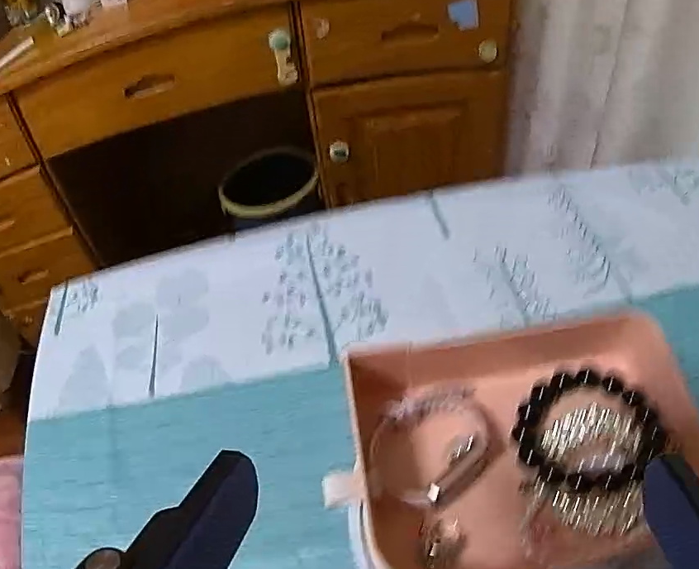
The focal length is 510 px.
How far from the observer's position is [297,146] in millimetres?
1147

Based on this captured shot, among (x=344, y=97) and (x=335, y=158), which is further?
(x=335, y=158)

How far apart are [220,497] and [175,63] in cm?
76.1

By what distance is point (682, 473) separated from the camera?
82mm

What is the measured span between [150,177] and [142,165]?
0.040m

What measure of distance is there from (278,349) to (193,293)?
3.56 inches

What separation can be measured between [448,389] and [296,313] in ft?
0.400

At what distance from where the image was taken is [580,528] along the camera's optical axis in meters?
0.221

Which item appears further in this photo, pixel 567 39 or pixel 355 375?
pixel 567 39

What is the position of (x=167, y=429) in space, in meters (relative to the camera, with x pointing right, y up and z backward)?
(-0.119, -0.089, -0.301)

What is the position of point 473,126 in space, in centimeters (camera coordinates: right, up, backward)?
(21.3, 28.7, -86.5)

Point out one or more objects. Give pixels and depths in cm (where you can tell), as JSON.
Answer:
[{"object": "black bead bracelet", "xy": [584, 429]}, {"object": "wooden desk", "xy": [249, 74], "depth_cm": 74.1}, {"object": "pink tray", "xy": [415, 367], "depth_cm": 27.2}]

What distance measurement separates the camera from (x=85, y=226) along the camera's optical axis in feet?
3.047

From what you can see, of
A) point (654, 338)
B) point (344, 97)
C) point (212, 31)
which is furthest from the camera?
point (344, 97)

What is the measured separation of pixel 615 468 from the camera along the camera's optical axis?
0.719 ft

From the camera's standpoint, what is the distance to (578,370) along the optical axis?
282 mm

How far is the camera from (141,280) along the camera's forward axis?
389 millimetres

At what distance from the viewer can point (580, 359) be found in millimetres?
283
